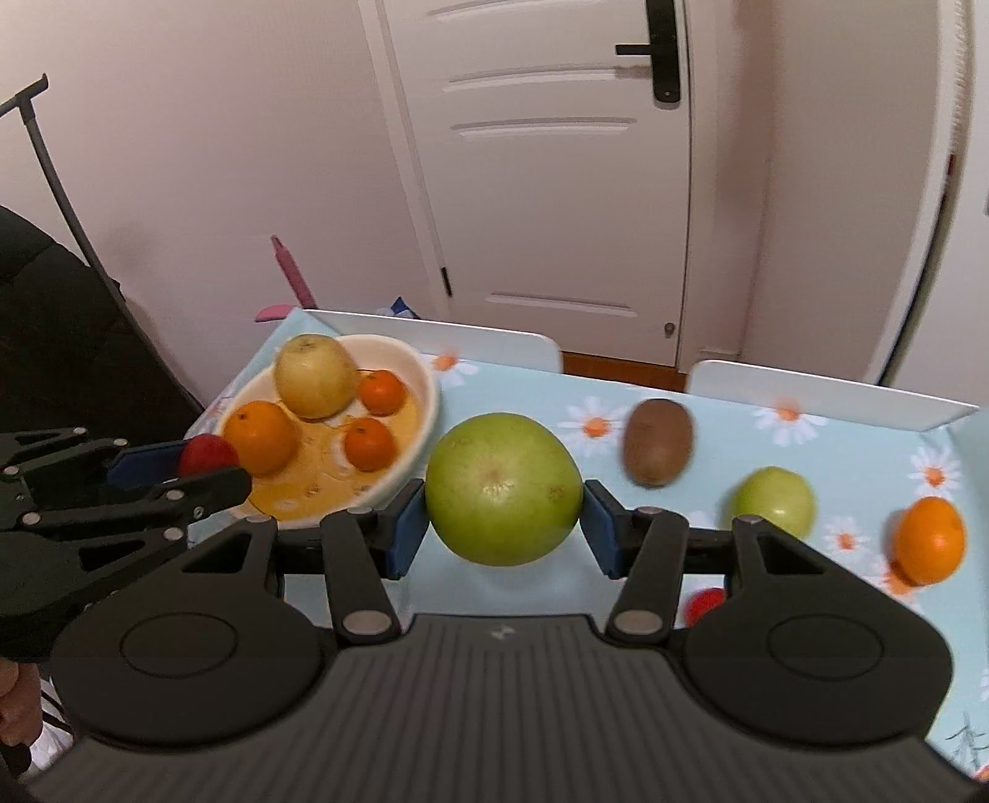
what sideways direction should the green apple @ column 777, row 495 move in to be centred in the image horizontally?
left
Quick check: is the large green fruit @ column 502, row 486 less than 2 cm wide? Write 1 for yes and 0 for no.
0
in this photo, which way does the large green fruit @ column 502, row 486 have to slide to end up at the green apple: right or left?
right
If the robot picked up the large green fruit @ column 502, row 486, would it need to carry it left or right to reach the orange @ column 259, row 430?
left
